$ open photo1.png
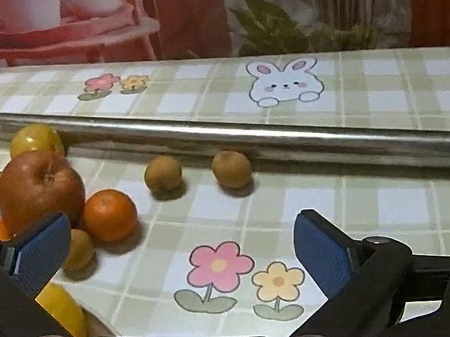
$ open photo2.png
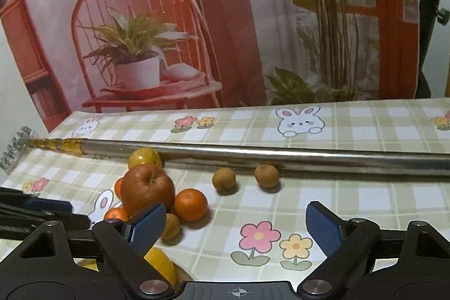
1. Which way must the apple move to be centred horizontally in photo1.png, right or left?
right
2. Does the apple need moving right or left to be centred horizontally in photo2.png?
right
